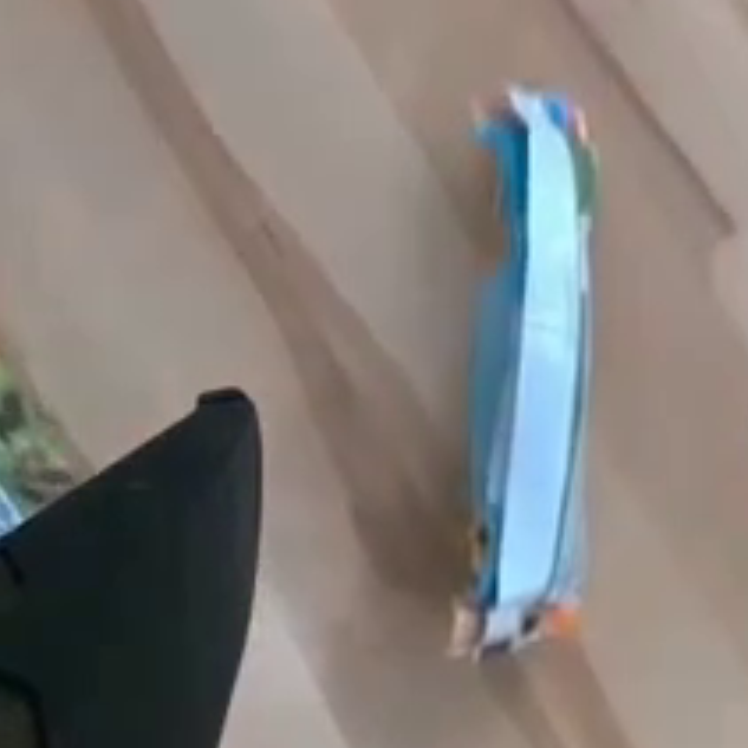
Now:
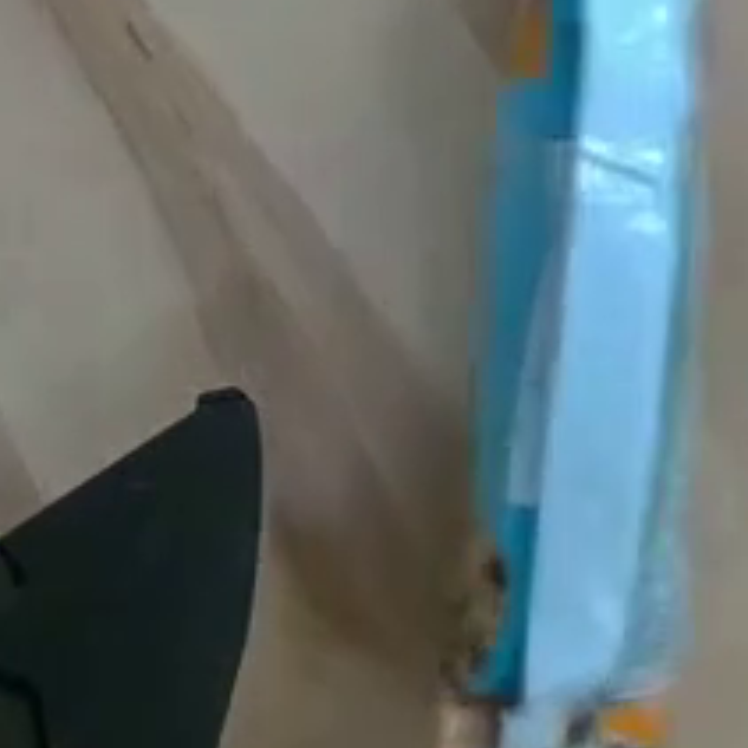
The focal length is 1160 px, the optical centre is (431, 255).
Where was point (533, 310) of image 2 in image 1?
[501, 398]
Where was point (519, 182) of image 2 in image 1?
[493, 325]
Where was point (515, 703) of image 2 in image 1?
[494, 607]
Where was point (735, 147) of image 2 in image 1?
[620, 294]
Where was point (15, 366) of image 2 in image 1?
hidden
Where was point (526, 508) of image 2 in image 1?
[498, 503]
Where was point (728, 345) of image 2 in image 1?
[614, 411]
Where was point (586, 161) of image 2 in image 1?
[528, 320]
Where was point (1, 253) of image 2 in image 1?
[189, 357]
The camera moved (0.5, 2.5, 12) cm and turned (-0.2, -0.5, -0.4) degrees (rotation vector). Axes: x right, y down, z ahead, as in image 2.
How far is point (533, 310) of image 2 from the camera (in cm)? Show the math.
Same point in image 1: (501, 398)
Lens distortion: small
With the camera's turn undone = (501, 398) rotated by (0.2, 0.5, 0.4) degrees = (510, 394)
Parallax in y = 394 − 310 = 84 px
Pixels from centre = 394 − 255 = 139 px
Depth = (focal length × move down − pixels from centre × move ahead) / parallax = (1160 × 2.5 − 139 × 12) / 84 = (2900 − 1668) / 84 = 1232 / 84 = 14.7 cm
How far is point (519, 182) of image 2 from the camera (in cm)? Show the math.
Same point in image 1: (493, 325)
Lens distortion: small
With the camera's turn undone = (493, 325) rotated by (0.2, 0.5, 0.4) degrees = (503, 321)
Parallax in y = 321 − 182 = 139 px
Pixels from centre = 321 − 255 = 66 px
Depth = (focal length × move down − pixels from centre × move ahead) / parallax = (1160 × 2.5 − 66 × 12) / 139 = (2900 − 792) / 139 = 2108 / 139 = 15.2 cm
